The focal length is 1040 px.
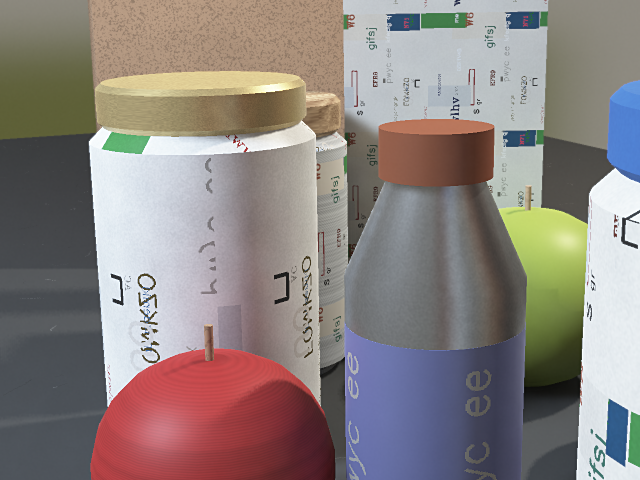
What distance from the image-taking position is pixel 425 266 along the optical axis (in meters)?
0.259

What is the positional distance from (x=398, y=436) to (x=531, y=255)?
0.157 m

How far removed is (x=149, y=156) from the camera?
330 mm

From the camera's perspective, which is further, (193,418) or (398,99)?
(398,99)

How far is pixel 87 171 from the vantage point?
96.9 cm

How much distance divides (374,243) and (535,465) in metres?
0.142

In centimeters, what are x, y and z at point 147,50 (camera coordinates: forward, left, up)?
(61.0, 10.1, 11.1)

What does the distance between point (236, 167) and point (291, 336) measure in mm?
64

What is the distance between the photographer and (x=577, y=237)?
0.414m

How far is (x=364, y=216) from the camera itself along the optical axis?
1.581 feet

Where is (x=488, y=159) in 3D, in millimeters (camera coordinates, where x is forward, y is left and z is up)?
(265, -43, 20)

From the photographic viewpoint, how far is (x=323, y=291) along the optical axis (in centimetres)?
44.2

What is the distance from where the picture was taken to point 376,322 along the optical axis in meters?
0.265

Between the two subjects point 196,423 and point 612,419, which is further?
point 196,423

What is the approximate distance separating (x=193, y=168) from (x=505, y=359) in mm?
120

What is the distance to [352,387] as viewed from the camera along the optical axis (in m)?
0.279

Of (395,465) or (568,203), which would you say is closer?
(395,465)
